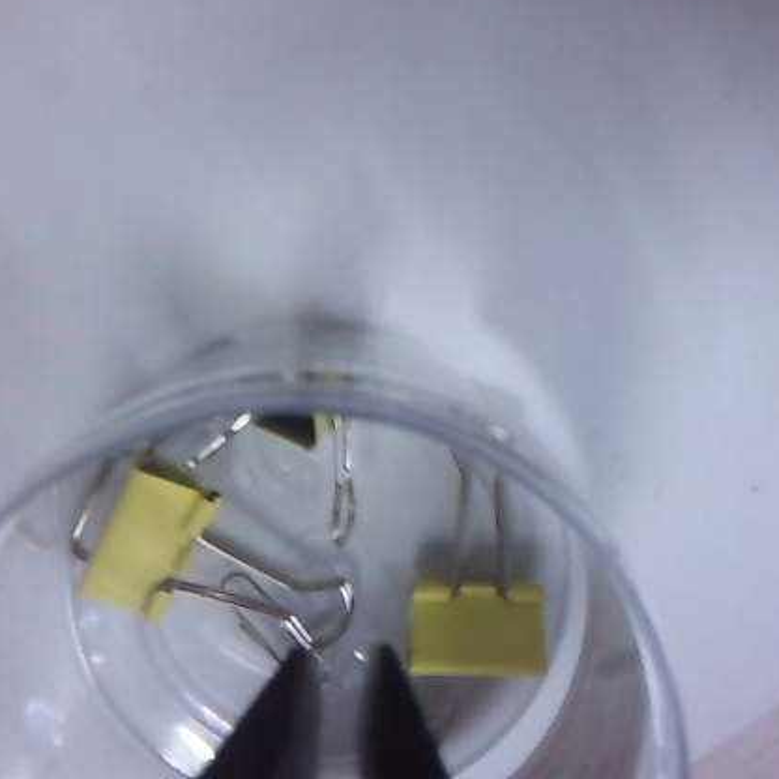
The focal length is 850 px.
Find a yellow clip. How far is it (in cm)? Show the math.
Position in the image: (158, 517)
Endpoints: (107, 525), (184, 563)
Apparent size = √((184 - 107)² + (563 - 525)²) = 86 px
Actual size ≈ 1.6 cm
Depth = focal length · actual size / apparent size = 850 · 1.6 / 86 = 15.8 cm
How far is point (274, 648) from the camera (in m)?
0.167
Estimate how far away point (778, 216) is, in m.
0.163
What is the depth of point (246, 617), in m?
0.165
